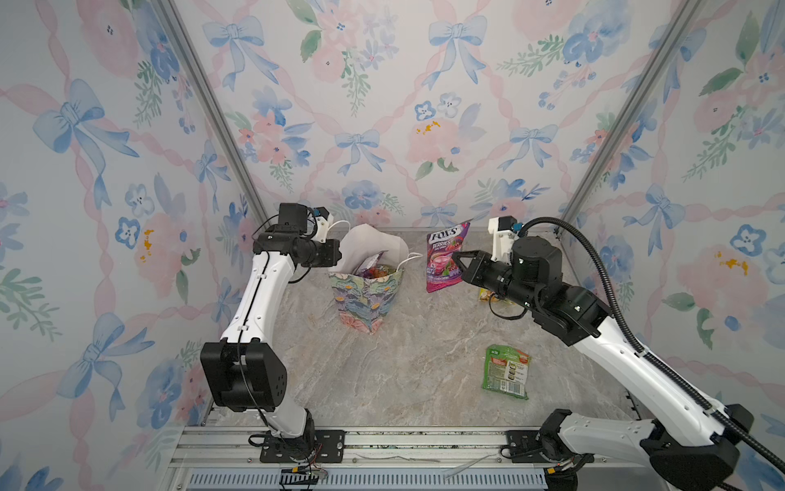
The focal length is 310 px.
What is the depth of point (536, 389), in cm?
84.6
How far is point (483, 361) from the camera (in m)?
0.90
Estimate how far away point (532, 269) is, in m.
0.47
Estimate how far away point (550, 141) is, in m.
0.98
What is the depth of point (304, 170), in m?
1.06
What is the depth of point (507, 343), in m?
0.94
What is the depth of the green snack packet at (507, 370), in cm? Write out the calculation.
Endpoints: (505, 394), (509, 345)
Physical span: about 14.1 cm
Apparent span = sqrt((509 - 505)^2 + (394 - 345)^2) = 49 px
Distance from the camera = focal length * physical span / apparent span = 310 * 14.1 / 49 = 89.2 cm
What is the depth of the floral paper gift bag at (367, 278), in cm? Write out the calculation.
Endpoints: (352, 326), (382, 229)
Physical span: about 31.8 cm
Apparent span = sqrt((382 - 352)^2 + (326 - 229)^2) = 102 px
Distance from the camera = focal length * physical span / apparent span = 310 * 31.8 / 102 = 96.6 cm
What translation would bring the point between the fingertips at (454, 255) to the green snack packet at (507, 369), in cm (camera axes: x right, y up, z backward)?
19.1, -32.2, -20.7
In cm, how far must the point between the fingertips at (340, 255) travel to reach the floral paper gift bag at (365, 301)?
14.3
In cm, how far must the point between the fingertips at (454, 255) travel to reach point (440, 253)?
4.4
